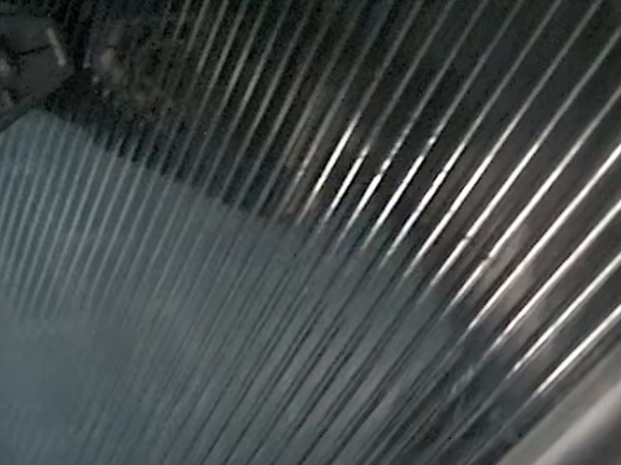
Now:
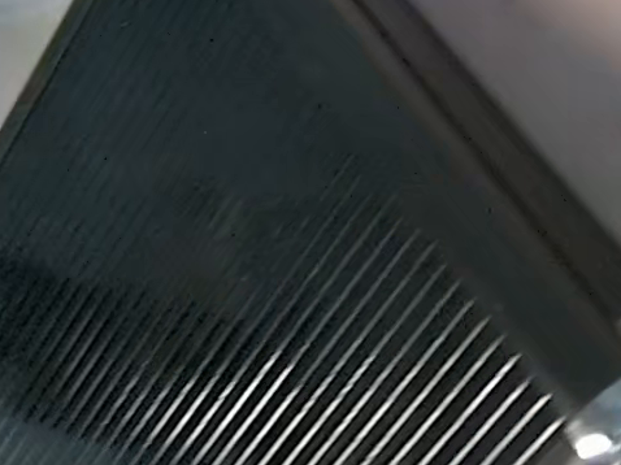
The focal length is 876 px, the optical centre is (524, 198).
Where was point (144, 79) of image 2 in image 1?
out of view
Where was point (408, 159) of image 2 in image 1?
out of view
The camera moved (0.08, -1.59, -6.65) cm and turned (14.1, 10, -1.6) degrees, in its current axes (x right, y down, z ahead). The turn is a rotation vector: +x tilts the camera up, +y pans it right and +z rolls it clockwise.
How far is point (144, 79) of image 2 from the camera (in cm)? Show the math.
In image 1: out of view, so can't triangulate
Estimated depth ≈ 23.9 cm
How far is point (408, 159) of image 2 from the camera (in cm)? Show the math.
In image 1: out of view, so can't triangulate
Estimated depth ≈ 19.7 cm
